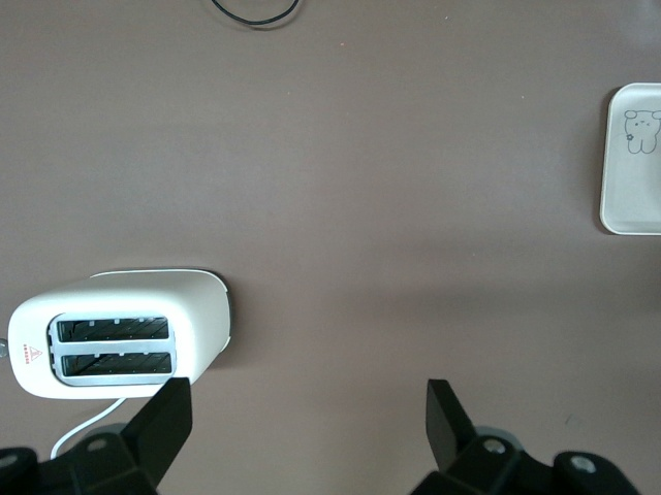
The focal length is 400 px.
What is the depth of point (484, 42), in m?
0.579
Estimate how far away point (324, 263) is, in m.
0.608
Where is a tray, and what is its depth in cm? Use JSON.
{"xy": [633, 155], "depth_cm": 59.3}
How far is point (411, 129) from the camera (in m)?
0.590
